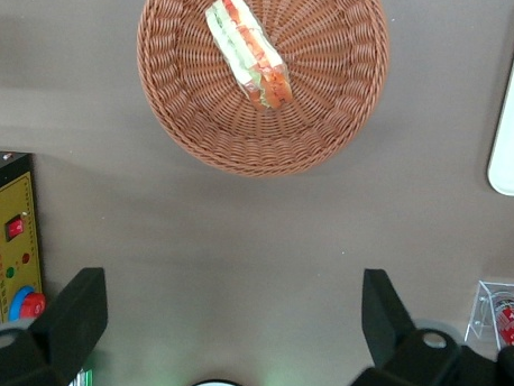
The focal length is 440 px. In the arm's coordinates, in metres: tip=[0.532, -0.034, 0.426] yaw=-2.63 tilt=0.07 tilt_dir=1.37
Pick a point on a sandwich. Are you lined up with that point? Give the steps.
Sandwich: pixel (248, 49)
Where the gripper would land: (272, 108)
Gap right in the picture ≈ -0.022 m
Gap up in the picture ≈ 0.077 m
Picture right, in the arm's axes = (cos(yaw), sin(yaw)) = (cos(-2.63), sin(-2.63)) = (-0.872, -0.490)
Picture up, in the arm's axes = (-sin(yaw), cos(yaw)) = (0.490, -0.872)
Move = gap right * picture right + gap up * picture up = -0.022 * (-0.872, -0.490) + 0.077 * (0.490, -0.872) = (0.057, -0.056) m
Target = tip + move = (0.532, -0.034) + (0.057, -0.056) = (0.589, -0.090) m
Distance to move = sqrt(0.057^2 + (-0.056)^2) = 0.080 m
Lined up (within 0.02 m)? 0.080 >= 0.02, so no
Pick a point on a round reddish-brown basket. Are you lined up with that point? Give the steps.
Round reddish-brown basket: pixel (177, 119)
Where the gripper would land: (272, 108)
Gap right in the picture ≈ -0.118 m
Gap up in the picture ≈ -0.010 m
Picture right, in the arm's axes = (cos(yaw), sin(yaw)) = (cos(-2.63), sin(-2.63)) = (-0.872, -0.490)
Picture up, in the arm's axes = (-sin(yaw), cos(yaw)) = (0.490, -0.872)
Move = gap right * picture right + gap up * picture up = -0.118 * (-0.872, -0.490) + (-0.010) * (0.490, -0.872) = (0.098, 0.067) m
Target = tip + move = (0.532, -0.034) + (0.098, 0.067) = (0.630, 0.033) m
Distance to move = sqrt(0.098^2 + 0.067^2) = 0.119 m
Lined up (within 0.02 m)? 0.119 >= 0.02, so no
